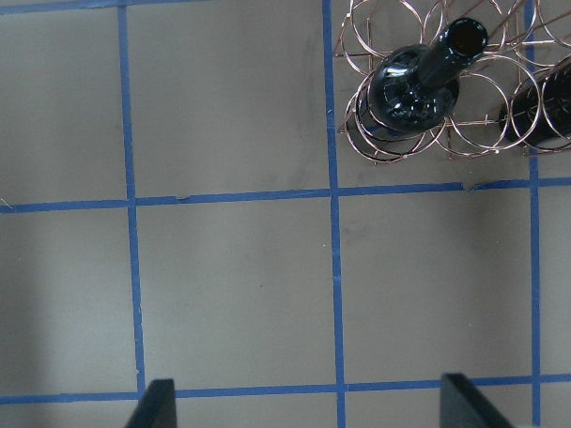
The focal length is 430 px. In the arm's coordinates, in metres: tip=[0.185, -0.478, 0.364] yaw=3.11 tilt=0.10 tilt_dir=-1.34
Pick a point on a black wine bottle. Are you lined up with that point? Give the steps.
Black wine bottle: pixel (411, 93)
Going straight down, the gripper lands at: (292, 274)
Gap right in the picture ≈ 0.093 m
Gap up in the picture ≈ 0.161 m
Picture right, in the arm's axes = (cos(yaw), sin(yaw)) = (cos(3.11), sin(3.11)) = (-1.000, 0.032)
Picture up, in the arm's axes = (-sin(yaw), cos(yaw)) = (-0.032, -1.000)
Move = gap right × picture right + gap up × picture up = 0.093 × (-1.000, 0.032) + 0.161 × (-0.032, -1.000) = (-0.098, -0.158) m
New position = tip + move = (0.185, -0.478) + (-0.098, -0.158) = (0.087, -0.636) m
Length of the move = √((-0.098)² + (-0.158)²) = 0.186 m
Lined up (within 0.02 m)? 0.186 ≥ 0.02, so no
